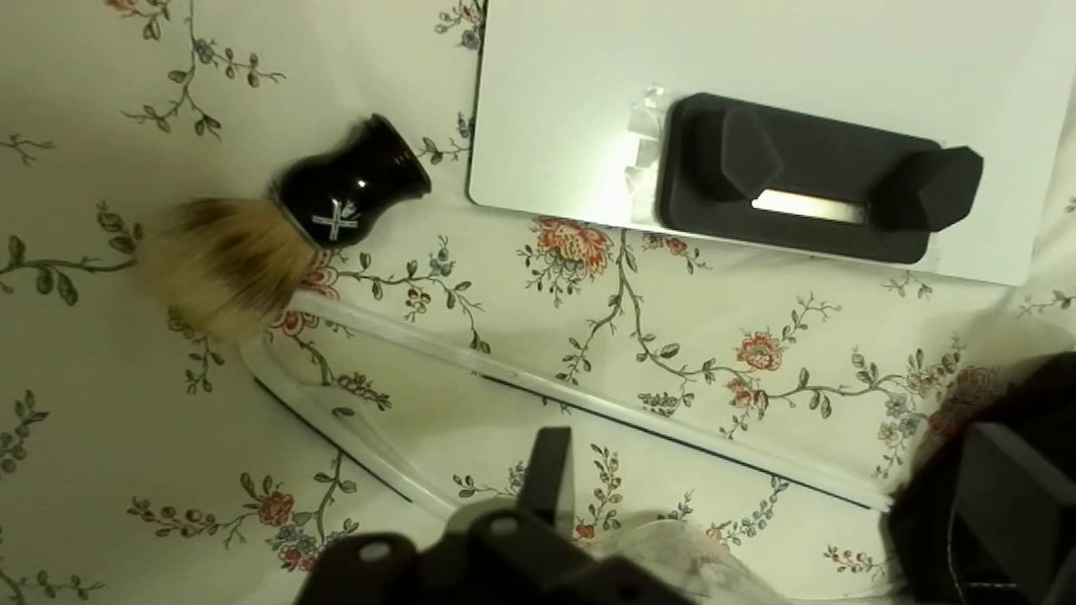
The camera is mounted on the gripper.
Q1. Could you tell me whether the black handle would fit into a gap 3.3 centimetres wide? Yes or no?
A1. No

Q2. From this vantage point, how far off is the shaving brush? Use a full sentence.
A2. The depth at the shaving brush is 27.8 centimetres.

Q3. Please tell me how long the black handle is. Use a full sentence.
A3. End to end, the black handle spans about 15.0 centimetres.

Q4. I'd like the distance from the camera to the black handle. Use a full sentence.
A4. The black handle sits 35.3 centimetres from the camera.

